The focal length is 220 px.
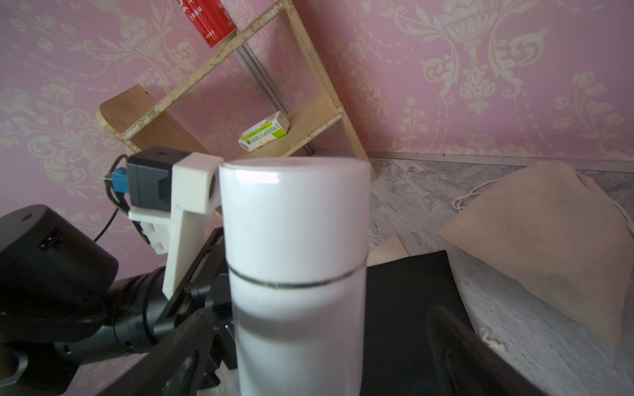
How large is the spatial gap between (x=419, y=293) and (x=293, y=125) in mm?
451

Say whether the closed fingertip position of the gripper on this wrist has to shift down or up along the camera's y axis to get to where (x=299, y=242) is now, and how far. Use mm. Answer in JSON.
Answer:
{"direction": "up", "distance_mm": 37}

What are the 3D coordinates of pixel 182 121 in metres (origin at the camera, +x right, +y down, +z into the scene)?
(-0.387, -0.196, 0.639)

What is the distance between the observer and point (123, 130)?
0.427m

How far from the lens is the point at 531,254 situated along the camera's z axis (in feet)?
0.951

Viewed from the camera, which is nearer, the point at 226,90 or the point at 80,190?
the point at 80,190

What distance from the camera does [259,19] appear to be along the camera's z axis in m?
0.373

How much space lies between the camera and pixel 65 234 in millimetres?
142

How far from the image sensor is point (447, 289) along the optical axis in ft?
1.192

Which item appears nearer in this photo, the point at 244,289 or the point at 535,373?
the point at 244,289

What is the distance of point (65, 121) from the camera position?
49.7cm

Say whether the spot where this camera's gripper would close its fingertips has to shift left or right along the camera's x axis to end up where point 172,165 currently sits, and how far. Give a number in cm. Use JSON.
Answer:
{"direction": "left", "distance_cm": 8.4}

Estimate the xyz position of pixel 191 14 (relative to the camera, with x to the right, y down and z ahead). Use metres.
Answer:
(-0.222, -0.297, 0.391)

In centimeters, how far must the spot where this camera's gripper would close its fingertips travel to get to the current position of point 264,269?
4.0

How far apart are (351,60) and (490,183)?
15.40 inches

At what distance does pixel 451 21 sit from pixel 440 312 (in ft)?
1.459

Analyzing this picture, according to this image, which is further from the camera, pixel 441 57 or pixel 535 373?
pixel 441 57

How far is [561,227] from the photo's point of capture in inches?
11.35

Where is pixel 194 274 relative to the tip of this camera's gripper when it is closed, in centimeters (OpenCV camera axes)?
(-9.2, 0.4, 6.9)

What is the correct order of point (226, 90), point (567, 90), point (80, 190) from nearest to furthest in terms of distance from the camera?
point (567, 90) < point (80, 190) < point (226, 90)

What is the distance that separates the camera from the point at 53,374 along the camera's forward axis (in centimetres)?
16.4

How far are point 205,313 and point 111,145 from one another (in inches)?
26.53

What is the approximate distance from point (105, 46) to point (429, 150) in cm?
82.4

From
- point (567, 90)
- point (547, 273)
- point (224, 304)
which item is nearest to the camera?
point (224, 304)

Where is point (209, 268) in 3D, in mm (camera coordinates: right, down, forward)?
(-80, 51, 164)

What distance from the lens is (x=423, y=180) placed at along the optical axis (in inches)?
21.05

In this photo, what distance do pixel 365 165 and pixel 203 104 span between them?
73.3 centimetres
